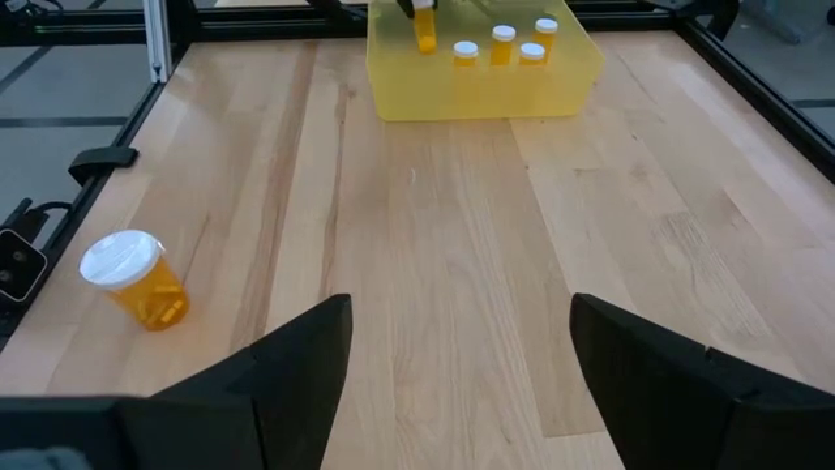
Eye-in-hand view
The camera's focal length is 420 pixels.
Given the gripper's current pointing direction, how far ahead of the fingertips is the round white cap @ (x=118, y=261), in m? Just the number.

0.149

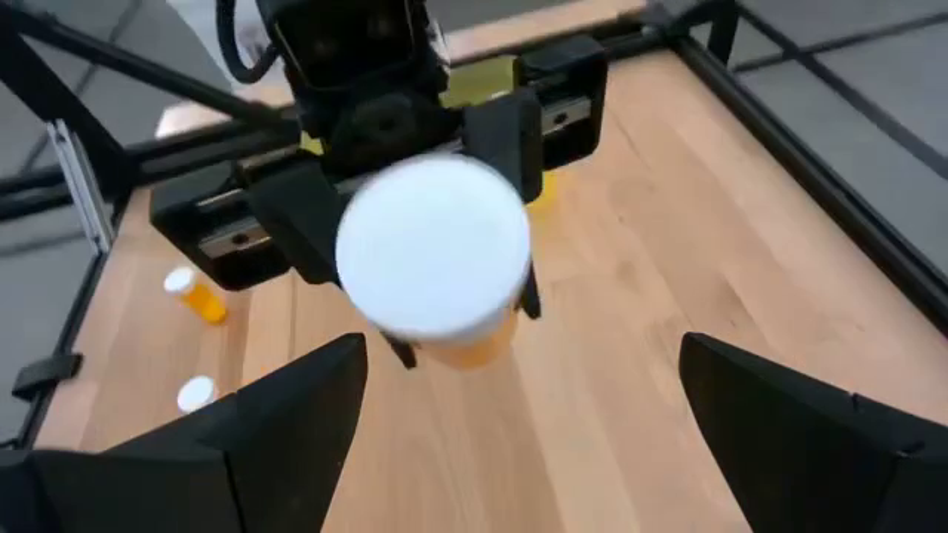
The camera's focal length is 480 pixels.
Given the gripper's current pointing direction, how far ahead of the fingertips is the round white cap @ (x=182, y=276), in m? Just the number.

0.291

